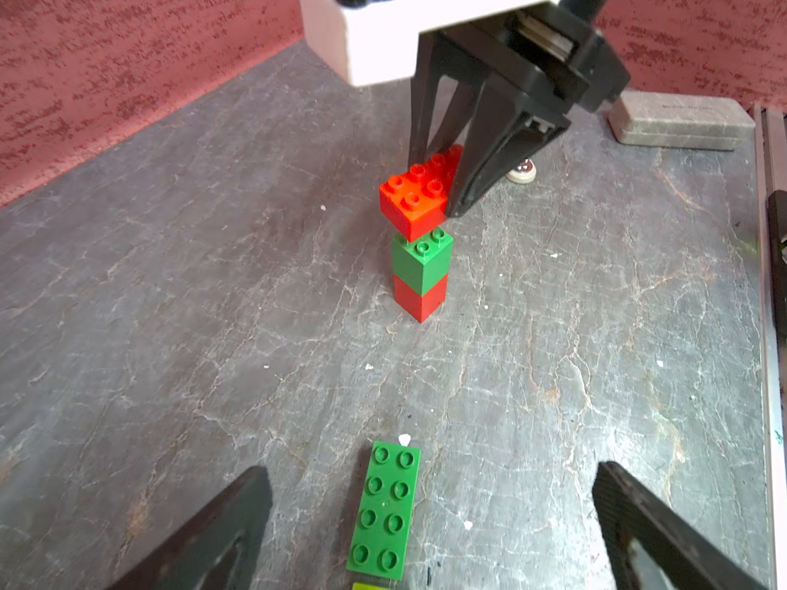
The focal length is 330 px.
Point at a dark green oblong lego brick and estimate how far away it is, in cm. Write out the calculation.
Pixel: (424, 256)
Endpoints: (393, 267), (450, 258)
Size in the image = √((450 - 393)² + (267 - 258)²) = 58 px
Physical size ≈ 4.3 cm
Depth = focal length × physical size / size in the image = 330 × 4.3 / 58 = 24.5 cm
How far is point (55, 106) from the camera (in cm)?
36.6
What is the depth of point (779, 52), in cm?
46.2
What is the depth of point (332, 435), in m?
0.235
